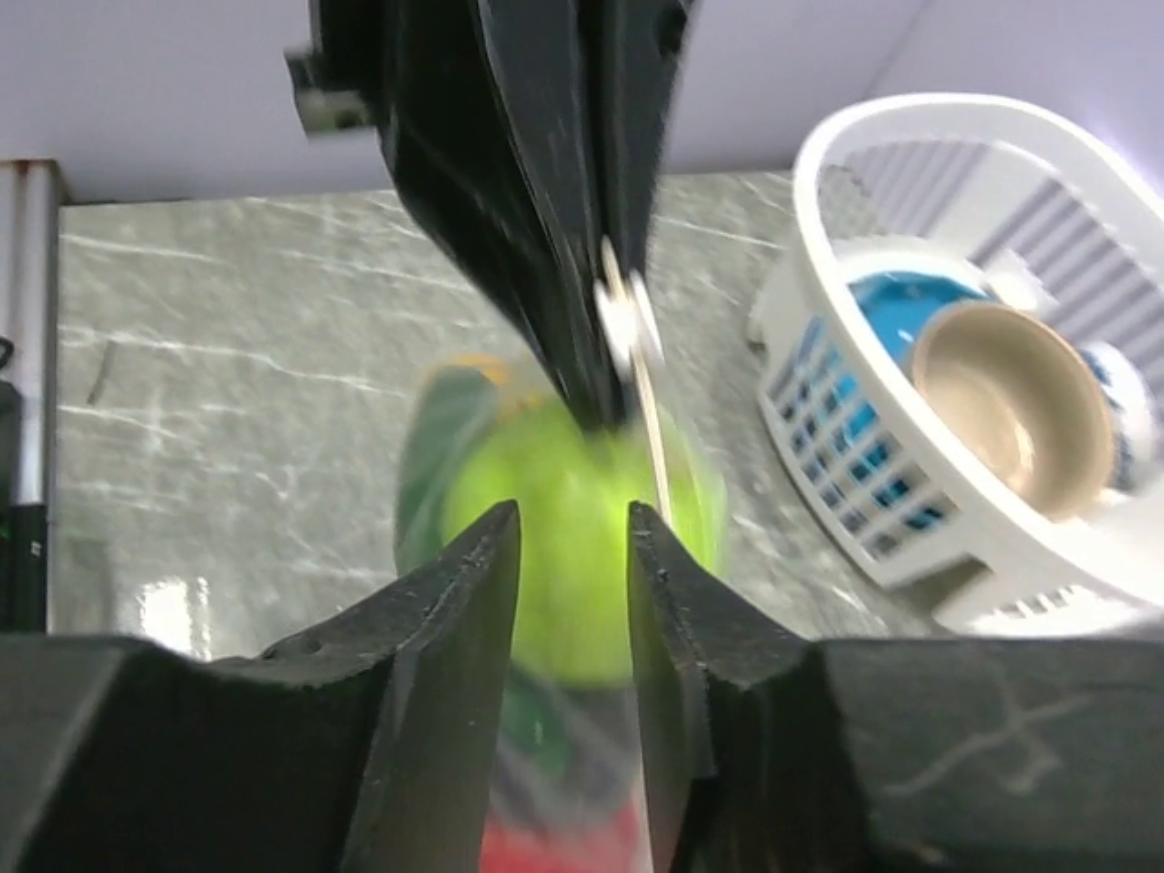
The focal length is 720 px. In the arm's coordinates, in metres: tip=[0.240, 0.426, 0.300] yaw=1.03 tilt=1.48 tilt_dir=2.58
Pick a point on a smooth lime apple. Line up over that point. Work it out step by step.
Smooth lime apple: at (571, 481)
Spot straight below the gripper: (554, 560)
Error right in the picture ≈ 0.002 m
Error up in the picture ≈ 0.016 m
Picture right, in the arm's axes = (cos(yaw), sin(yaw)) = (cos(1.03), sin(1.03)) = (0.515, 0.857)
Picture up, in the arm's axes = (-sin(yaw), cos(yaw)) = (-0.857, 0.515)
Move = error right × picture right + error up × picture up = 0.002 × (0.515, 0.857) + 0.016 × (-0.857, 0.515) = (-0.013, 0.010) m
Goal = tip + move = (0.240, 0.426) + (-0.013, 0.010) = (0.227, 0.436) m
Distance to move = √((-0.013)² + 0.010²) = 0.016 m
Lined up to begin with (within 0.02 m)? 0.016 < 0.02, so yes
